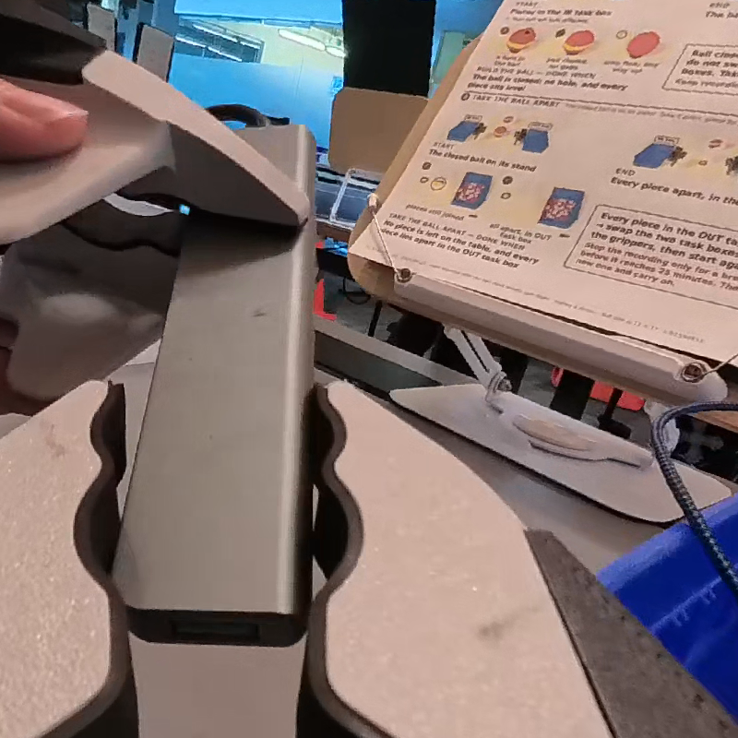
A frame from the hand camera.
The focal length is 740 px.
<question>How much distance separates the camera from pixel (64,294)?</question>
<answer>17.9 cm.</answer>
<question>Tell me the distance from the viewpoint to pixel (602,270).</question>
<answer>50.1 cm.</answer>
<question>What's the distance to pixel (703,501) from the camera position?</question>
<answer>57.2 cm.</answer>
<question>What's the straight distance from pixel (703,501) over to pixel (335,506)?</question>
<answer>53.1 cm.</answer>
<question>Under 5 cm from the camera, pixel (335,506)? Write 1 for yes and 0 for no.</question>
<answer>0</answer>
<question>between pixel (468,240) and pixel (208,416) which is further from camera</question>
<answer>Pixel (468,240).</answer>
